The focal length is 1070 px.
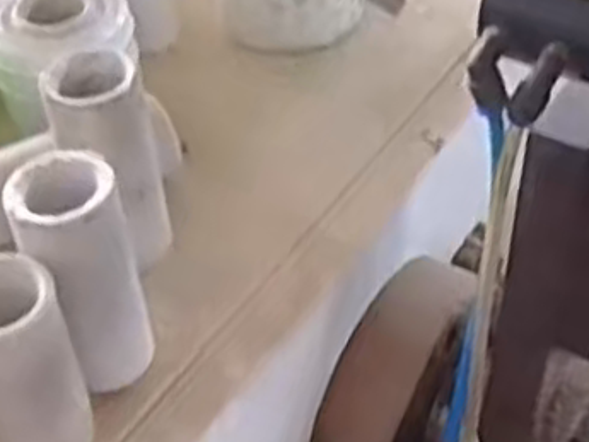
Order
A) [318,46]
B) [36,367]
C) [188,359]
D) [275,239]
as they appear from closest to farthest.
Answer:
[36,367] < [188,359] < [275,239] < [318,46]

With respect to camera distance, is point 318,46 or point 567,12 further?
point 318,46

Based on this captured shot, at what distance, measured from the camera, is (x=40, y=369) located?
0.369m

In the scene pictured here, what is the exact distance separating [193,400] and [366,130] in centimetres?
18.3

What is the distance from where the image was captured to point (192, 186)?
533mm

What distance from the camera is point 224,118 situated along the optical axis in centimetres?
57.8

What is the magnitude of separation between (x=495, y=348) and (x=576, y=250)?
0.076m

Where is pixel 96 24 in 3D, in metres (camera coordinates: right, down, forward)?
(-0.099, -0.098, 0.532)

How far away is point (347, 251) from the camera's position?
0.486 meters

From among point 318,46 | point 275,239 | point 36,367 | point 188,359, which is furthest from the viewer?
point 318,46

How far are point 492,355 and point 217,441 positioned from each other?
0.132m

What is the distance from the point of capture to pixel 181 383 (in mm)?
440

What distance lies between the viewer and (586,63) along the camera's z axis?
0.381m

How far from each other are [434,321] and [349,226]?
66 mm

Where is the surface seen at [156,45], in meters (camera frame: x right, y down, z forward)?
(-0.080, -0.102, 0.619)

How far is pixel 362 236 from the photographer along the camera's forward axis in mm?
491

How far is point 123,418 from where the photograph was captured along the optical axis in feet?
1.408

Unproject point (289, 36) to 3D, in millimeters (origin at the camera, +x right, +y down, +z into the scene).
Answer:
(-3, -102, 590)

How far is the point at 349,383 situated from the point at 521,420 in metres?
0.086

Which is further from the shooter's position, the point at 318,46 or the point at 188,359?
the point at 318,46

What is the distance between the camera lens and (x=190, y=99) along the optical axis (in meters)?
0.596

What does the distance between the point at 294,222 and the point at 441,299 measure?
86 mm

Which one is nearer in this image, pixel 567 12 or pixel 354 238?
pixel 567 12
